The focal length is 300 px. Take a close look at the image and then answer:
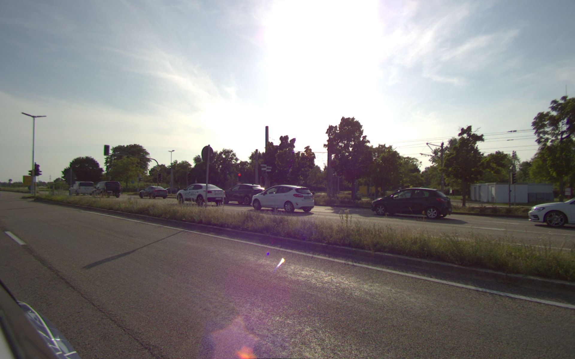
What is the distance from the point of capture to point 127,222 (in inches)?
429

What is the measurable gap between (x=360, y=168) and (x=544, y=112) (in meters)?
14.8

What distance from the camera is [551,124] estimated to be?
56.4 feet

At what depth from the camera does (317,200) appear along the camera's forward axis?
16.0 meters

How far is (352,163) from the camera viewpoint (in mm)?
31615

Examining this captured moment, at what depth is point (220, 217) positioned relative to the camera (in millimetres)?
9631

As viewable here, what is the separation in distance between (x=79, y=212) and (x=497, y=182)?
47270 millimetres

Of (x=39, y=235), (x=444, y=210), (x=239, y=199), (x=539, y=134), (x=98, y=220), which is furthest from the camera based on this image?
(x=239, y=199)

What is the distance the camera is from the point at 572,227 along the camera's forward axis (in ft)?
37.5

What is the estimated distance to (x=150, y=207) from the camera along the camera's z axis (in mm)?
11912

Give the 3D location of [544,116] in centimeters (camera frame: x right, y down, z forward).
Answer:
(1508, -347, 1724)

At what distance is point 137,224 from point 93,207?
7.69 meters

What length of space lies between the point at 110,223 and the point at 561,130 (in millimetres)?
22828

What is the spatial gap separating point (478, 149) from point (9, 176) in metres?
87.2

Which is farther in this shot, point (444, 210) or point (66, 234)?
point (444, 210)

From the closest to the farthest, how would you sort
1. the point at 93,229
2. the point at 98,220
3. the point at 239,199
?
the point at 93,229 < the point at 98,220 < the point at 239,199

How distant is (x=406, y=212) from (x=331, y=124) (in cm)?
1716

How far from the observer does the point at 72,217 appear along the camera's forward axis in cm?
1218

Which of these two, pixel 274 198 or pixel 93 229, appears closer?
pixel 93 229

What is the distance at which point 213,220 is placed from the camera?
29.6 feet

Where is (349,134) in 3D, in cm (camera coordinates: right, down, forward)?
(652, -415, 2914)

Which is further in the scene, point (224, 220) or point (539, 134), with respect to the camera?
point (539, 134)

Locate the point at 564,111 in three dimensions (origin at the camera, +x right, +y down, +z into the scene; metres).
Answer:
(14.60, -3.38, 15.50)
